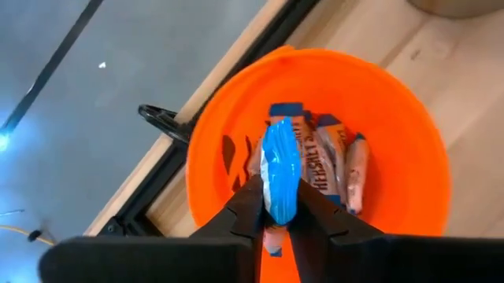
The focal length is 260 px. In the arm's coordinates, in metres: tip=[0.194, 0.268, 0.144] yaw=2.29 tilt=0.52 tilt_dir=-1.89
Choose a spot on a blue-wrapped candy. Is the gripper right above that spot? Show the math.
Blue-wrapped candy: pixel (282, 174)
Going straight down, the gripper lands at: (306, 175)
Gap right in the picture ≈ 0.007 m (measured in the arm's xy plane; from this camera angle, the point appears left of the landing spot)
Gap up in the picture ≈ 0.007 m
Picture right, in the arm's axes = (cos(yaw), sin(yaw)) = (cos(2.29), sin(2.29)) = (-0.659, 0.752)
Picture up, in the arm's axes = (-sin(yaw), cos(yaw)) = (-0.752, -0.659)
Move = gap right · picture right + gap up · picture up = 0.007 · (-0.659, 0.752) + 0.007 · (-0.752, -0.659) = (-0.010, 0.001) m
New position = tip + move = (0.194, 0.268) + (-0.010, 0.001) = (0.184, 0.269) m
Length of the move = √((-0.010)² + 0.001²) = 0.010 m
Lined up (within 0.02 m)? 0.010 < 0.02, so yes
